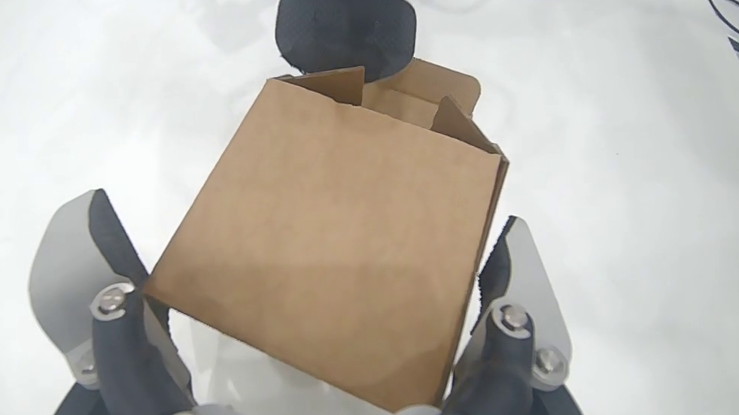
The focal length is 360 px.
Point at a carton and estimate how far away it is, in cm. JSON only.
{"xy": [336, 240], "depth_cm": 9.7}
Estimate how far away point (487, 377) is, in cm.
7.0
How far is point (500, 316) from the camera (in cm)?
8.4
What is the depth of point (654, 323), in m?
0.164
